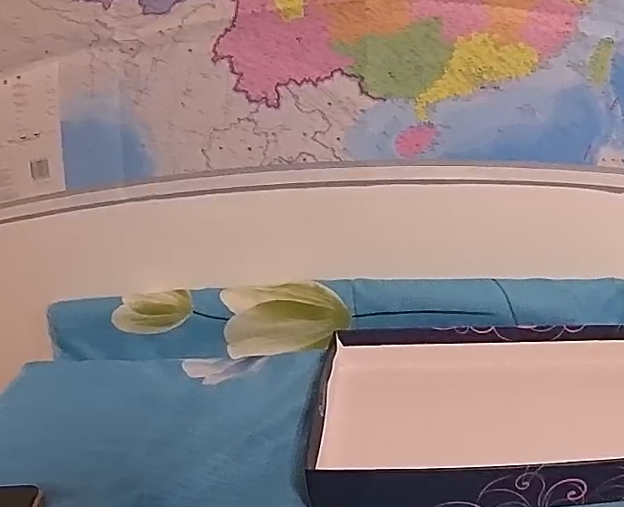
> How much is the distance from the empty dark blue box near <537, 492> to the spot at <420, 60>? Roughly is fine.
377 mm.
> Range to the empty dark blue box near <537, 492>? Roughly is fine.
255 mm.
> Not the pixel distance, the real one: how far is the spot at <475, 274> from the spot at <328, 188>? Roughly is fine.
161 mm.
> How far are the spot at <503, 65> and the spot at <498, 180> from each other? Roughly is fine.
110 mm.
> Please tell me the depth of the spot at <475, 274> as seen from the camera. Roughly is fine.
517 mm.
